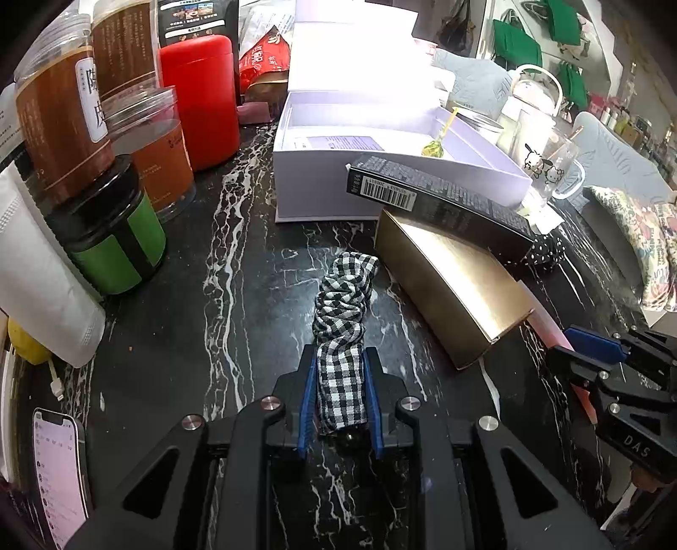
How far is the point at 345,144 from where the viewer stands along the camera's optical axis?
0.242 m

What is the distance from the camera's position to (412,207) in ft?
0.457

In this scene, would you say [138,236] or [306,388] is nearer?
[306,388]

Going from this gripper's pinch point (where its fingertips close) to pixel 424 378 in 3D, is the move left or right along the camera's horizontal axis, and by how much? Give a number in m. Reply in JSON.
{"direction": "right", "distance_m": 0.046}

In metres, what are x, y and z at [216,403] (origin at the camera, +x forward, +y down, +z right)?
(0.110, 0.058, -0.060)

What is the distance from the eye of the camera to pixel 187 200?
7.76 inches

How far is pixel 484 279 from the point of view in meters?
0.119

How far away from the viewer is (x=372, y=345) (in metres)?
0.136

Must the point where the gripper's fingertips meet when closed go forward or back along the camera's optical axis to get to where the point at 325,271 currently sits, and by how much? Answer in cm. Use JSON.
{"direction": "forward", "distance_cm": 3.4}

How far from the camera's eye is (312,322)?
0.142 meters

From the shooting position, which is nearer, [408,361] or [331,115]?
[408,361]

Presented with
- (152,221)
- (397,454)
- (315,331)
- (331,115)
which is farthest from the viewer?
(331,115)

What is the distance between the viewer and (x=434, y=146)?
24.9cm

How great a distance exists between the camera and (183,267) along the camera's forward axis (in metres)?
0.159

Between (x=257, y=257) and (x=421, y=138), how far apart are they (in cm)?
30.7

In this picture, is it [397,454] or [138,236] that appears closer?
[397,454]

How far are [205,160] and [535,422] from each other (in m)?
0.361

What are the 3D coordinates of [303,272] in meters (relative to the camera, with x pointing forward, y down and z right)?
(0.163, -0.009, -0.021)

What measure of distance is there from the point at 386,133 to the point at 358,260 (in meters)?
0.280

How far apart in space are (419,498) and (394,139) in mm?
364

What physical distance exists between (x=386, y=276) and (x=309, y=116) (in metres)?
0.276

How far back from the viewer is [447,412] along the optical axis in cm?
11.4

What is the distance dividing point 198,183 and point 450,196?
0.232 metres

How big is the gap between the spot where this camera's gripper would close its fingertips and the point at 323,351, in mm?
24

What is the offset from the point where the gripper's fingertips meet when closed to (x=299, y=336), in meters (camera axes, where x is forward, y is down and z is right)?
(0.006, -0.008, -0.020)

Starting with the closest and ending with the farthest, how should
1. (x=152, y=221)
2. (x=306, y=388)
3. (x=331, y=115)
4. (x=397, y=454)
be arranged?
(x=397, y=454) < (x=306, y=388) < (x=152, y=221) < (x=331, y=115)

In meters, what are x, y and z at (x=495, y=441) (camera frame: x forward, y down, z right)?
(0.055, 0.045, 0.046)
